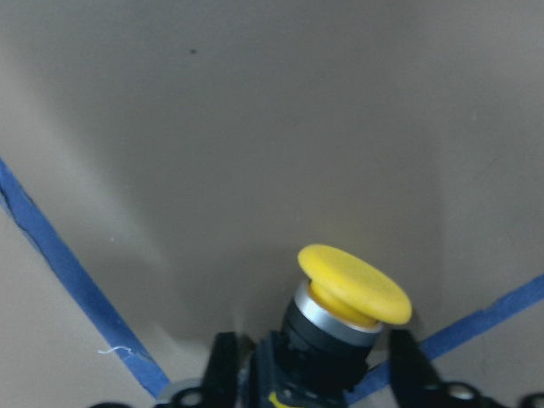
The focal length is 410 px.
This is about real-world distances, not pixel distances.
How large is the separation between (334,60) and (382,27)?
1.9cm

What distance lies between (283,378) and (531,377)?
11.3 cm

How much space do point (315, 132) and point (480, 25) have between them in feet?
0.213

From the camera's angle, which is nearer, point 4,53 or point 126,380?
point 4,53

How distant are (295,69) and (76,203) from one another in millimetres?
87

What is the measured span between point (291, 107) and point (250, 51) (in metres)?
0.022

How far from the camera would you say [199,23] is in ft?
0.435

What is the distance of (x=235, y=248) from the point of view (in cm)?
14.9

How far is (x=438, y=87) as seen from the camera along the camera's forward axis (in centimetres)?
14.0

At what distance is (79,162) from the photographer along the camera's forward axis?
14.0 centimetres

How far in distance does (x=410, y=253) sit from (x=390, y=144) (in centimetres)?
4.1

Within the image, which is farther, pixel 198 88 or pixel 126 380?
pixel 126 380

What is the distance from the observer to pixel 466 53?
5.44 inches

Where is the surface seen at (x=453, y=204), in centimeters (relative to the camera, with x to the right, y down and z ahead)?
(6.6, 0.0, 14.9)

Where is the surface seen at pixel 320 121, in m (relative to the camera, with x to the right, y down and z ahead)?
(0.017, -0.028, 0.141)

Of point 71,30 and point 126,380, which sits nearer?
point 71,30

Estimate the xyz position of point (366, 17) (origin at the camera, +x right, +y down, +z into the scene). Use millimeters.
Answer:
(31, -61, 134)

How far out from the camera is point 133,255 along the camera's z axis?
5.83 inches

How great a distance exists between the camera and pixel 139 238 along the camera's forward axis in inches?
5.78

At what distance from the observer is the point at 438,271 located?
15.5 centimetres

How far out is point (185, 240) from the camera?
14.8 cm
